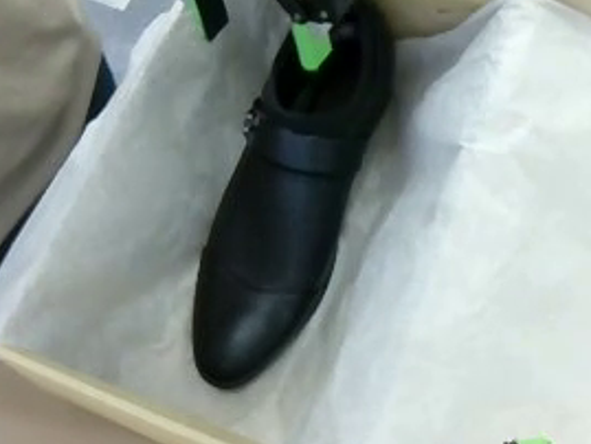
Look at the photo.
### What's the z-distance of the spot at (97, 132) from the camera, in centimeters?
It's roughly 46.6 centimeters from the lens.

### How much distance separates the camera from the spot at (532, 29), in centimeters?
46.5 centimeters.

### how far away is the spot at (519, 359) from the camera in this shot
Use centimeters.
41.4 centimeters.

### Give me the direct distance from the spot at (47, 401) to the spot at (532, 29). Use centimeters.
Roughly 40.2 centimeters.

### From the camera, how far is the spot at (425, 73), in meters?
Roughly 0.535 meters.

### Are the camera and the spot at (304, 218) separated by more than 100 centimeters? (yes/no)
No.

